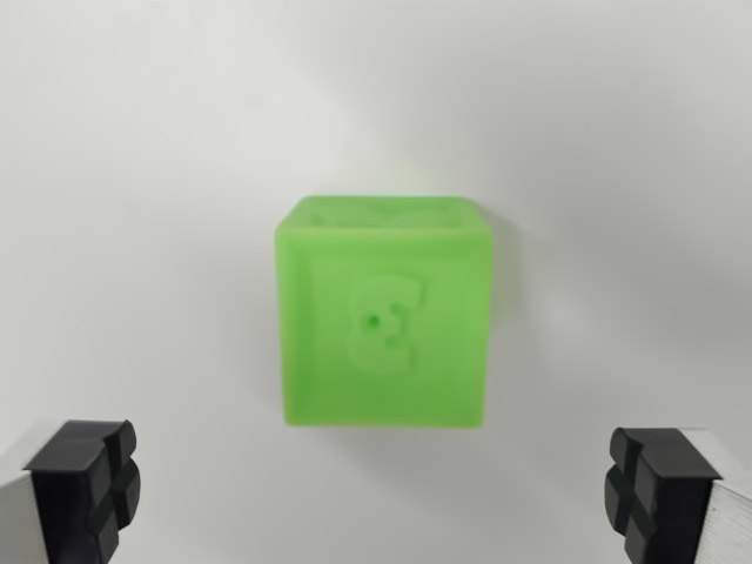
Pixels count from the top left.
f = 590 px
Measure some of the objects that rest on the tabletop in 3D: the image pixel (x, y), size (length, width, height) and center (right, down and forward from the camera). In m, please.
- green cube block: [384, 302]; [0.057, 0.054, 0.052]; [0.003, 0.005, 0.180] m

